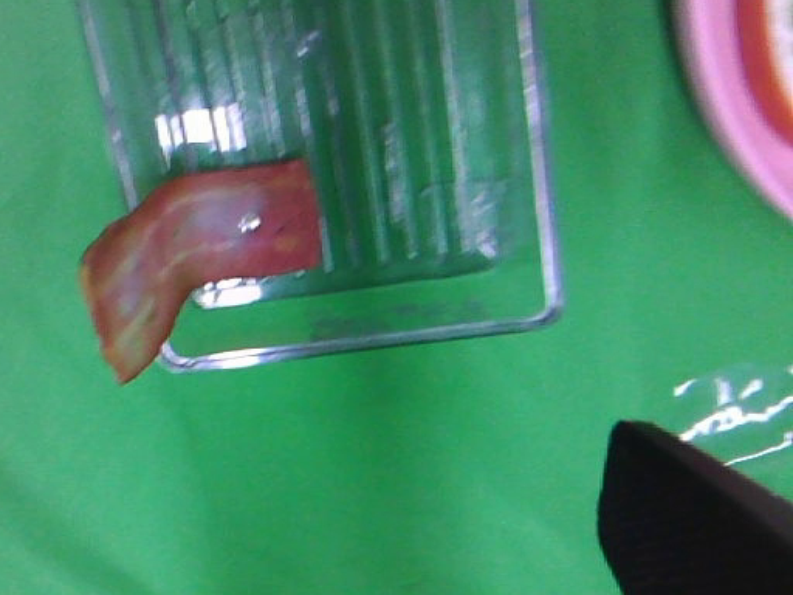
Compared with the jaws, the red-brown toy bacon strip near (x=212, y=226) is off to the left.
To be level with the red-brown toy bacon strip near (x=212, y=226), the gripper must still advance 168 mm.
